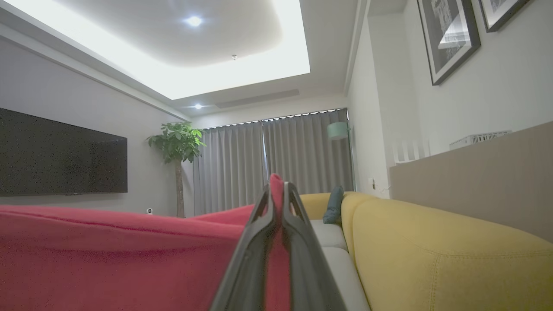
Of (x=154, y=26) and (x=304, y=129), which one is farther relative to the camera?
(x=304, y=129)

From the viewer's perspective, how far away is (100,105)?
8.170ft

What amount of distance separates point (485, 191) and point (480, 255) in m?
0.314

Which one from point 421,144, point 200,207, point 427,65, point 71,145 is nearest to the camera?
point 427,65

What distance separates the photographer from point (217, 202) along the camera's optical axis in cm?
402.2

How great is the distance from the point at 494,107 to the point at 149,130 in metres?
3.660

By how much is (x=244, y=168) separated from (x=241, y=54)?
1909 millimetres

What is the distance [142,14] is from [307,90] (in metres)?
2.324

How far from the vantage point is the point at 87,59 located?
225.8 centimetres

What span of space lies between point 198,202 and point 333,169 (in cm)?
260.4

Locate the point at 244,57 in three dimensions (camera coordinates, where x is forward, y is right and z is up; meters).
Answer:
(2.698, -0.409, 1.475)

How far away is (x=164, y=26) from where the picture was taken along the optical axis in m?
2.133

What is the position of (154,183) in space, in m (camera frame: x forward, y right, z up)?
(3.153, -1.822, -0.163)

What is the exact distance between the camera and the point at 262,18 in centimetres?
211.1

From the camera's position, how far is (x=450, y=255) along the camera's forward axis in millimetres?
377

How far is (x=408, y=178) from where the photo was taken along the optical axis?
1135 millimetres

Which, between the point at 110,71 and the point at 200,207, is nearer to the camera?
the point at 110,71

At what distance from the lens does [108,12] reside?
189.1 centimetres

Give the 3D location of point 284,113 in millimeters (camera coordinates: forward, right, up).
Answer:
(3765, 127, 1053)

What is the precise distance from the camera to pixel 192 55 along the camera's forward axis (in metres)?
2.611

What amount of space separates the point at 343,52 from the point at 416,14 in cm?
115.9

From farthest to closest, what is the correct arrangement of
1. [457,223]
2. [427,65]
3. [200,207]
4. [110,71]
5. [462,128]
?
[200,207]
[110,71]
[427,65]
[462,128]
[457,223]

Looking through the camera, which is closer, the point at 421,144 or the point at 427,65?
the point at 427,65
